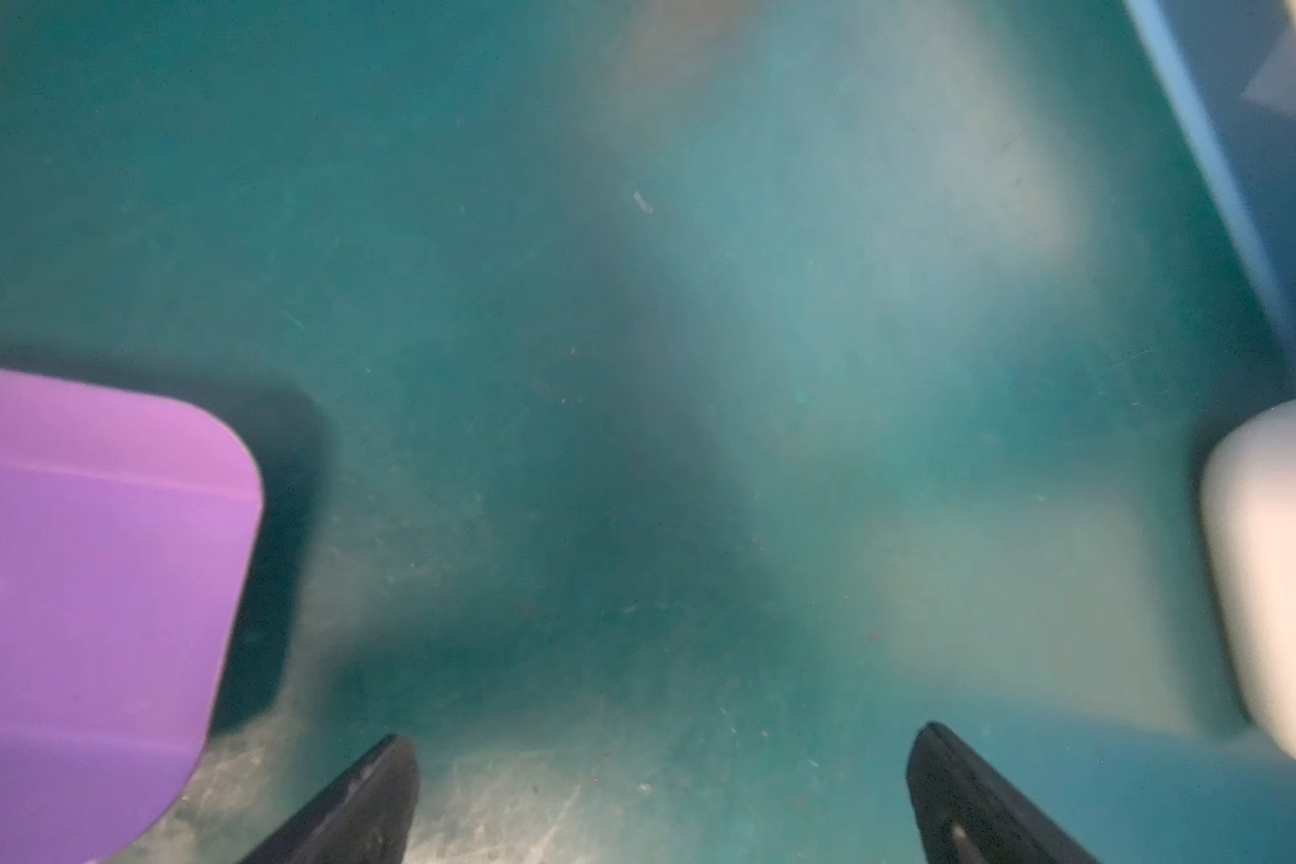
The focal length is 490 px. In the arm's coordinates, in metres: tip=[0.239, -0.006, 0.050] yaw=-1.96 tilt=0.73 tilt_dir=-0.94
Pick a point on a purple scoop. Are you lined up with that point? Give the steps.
Purple scoop: at (114, 481)
Spot straight below the gripper: (587, 686)
Offset right in the picture ≈ -0.096 m
Offset up in the picture ≈ 0.048 m
Picture right, in the arm's axes = (cos(yaw), sin(yaw)) = (cos(-1.96), sin(-1.96)) = (-0.379, -0.925)
Picture up, in the arm's axes = (-sin(yaw), cos(yaw)) = (0.925, -0.379)
Move = offset right × picture right + offset up × picture up = -0.096 × (-0.379, -0.925) + 0.048 × (0.925, -0.379) = (0.081, 0.071) m
Target = tip + move = (0.239, -0.006) + (0.081, 0.071) = (0.320, 0.065) m
Distance to move = √(0.081² + 0.071²) = 0.108 m
Lined up (within 0.02 m)? 0.108 ≥ 0.02, so no
